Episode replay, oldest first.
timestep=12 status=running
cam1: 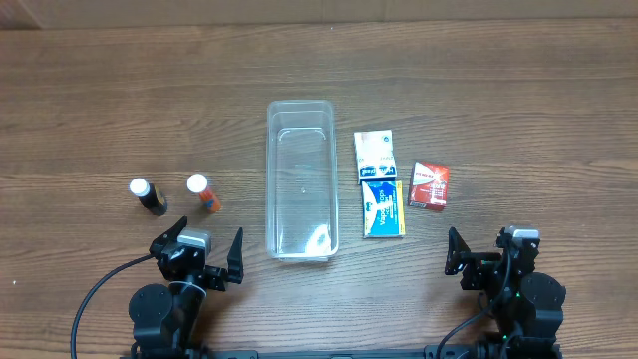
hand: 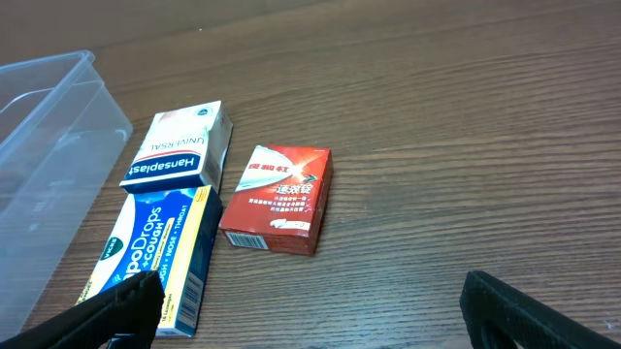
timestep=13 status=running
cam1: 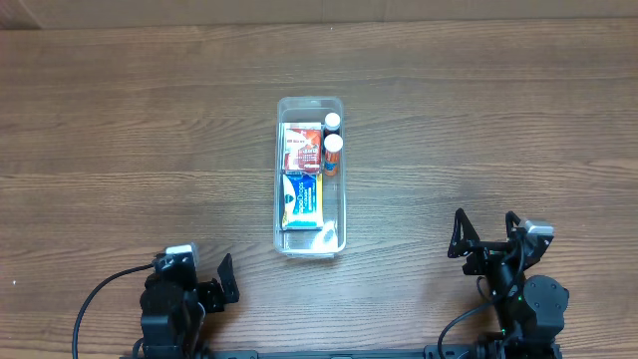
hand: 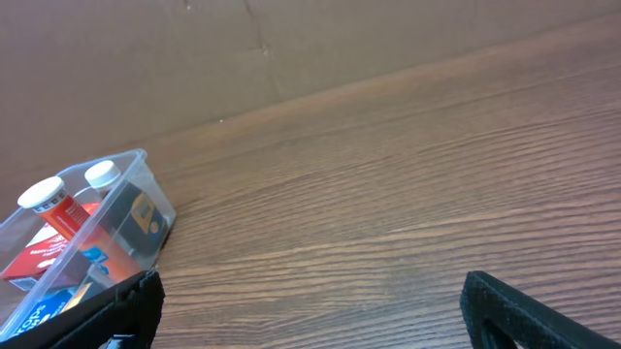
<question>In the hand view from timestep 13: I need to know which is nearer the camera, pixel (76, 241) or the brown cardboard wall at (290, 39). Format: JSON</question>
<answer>{"result": "pixel (76, 241)"}</answer>
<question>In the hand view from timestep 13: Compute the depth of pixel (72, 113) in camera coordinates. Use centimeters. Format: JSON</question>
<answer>{"result_cm": 65.8}</answer>
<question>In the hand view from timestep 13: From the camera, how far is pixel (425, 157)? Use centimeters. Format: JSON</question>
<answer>{"result_cm": 37.5}</answer>
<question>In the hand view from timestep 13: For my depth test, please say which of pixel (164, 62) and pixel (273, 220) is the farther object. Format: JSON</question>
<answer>{"result": "pixel (164, 62)"}</answer>
